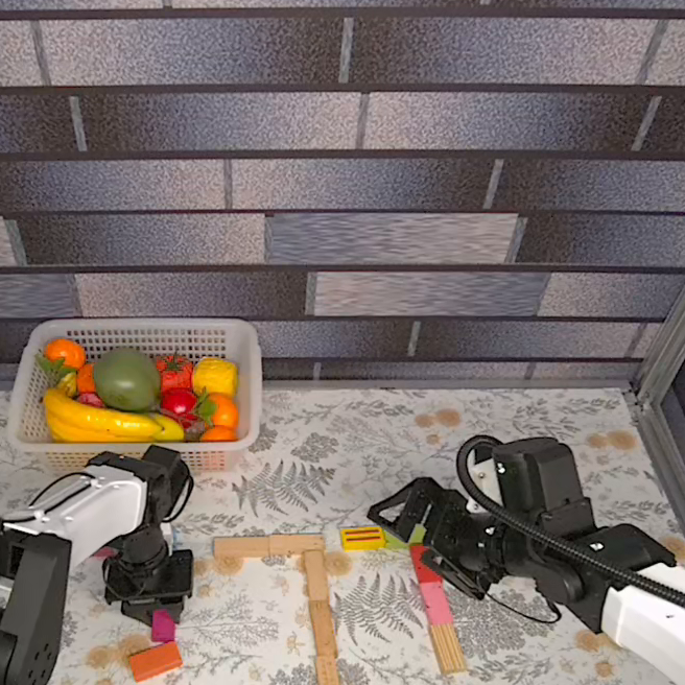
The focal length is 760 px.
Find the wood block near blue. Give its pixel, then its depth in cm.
(315, 564), 101.7 cm
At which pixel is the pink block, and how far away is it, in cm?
(434, 596), 98.5 cm
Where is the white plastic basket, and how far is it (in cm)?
(238, 339), 117.1 cm
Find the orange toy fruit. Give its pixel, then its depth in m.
(69, 351), 1.150 m
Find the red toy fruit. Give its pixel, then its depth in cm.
(180, 375), 116.8 cm
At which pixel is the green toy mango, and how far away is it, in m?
(127, 380), 1.103 m
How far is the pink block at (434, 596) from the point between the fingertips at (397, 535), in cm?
19.6
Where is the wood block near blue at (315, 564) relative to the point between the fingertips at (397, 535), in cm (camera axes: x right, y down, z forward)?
-7.4, 5.9, 18.4
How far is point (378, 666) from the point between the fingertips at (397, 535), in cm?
19.9
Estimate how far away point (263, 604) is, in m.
0.984
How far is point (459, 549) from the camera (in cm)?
73.0
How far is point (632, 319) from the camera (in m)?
1.186
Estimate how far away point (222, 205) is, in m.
1.038
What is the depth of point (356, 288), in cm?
114.4
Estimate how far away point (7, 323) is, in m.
1.185
